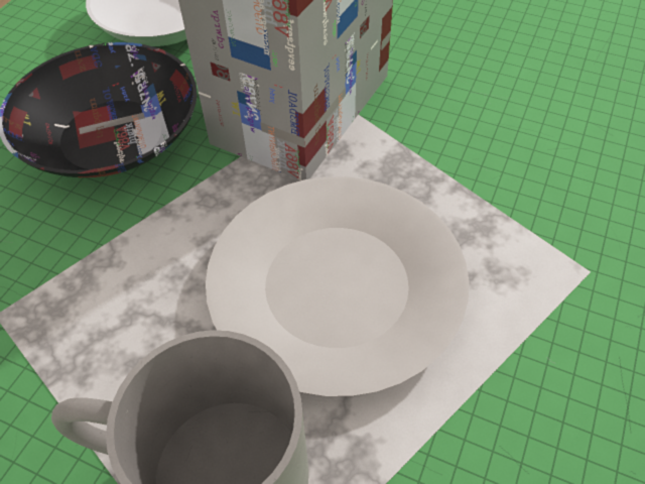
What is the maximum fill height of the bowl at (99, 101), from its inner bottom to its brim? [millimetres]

29

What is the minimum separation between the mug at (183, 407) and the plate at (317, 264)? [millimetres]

8

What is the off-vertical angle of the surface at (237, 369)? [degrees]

0

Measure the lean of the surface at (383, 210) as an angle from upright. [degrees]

74

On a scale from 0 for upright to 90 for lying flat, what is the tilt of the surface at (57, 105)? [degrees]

50

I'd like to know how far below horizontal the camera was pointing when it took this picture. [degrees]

53

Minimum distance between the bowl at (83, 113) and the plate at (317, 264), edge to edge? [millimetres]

66

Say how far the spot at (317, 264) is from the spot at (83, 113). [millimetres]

220

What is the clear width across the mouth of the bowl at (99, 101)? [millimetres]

127

